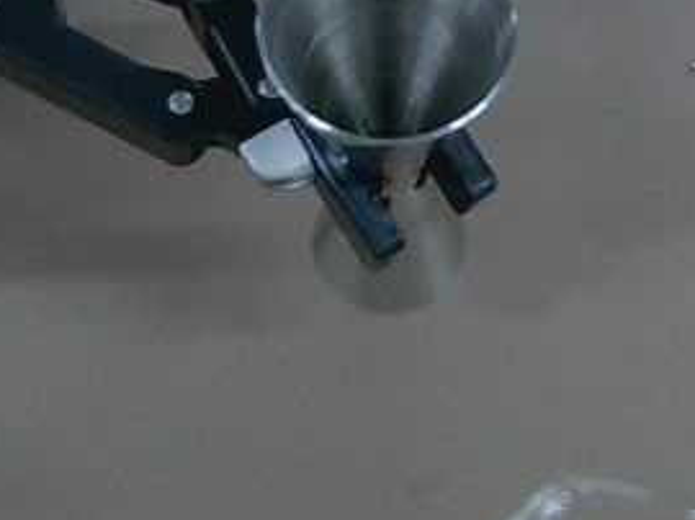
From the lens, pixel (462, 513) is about 37.8 centimeters away.
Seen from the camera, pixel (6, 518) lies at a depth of 39.2 centimeters.
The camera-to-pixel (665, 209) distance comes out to 41.8 centimeters.
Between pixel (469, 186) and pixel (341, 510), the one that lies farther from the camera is pixel (341, 510).
